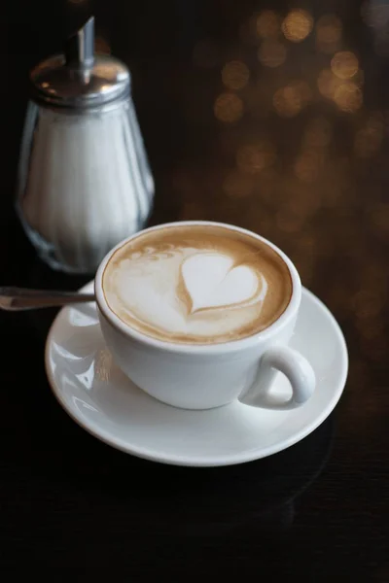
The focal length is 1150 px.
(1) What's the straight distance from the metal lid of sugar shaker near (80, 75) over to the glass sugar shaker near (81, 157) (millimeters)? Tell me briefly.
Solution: Roughly 49 mm.
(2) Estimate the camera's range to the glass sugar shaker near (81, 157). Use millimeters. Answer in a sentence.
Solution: It's 685 mm away.
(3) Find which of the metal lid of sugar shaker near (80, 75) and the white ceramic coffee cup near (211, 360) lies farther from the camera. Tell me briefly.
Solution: Looks like the metal lid of sugar shaker.
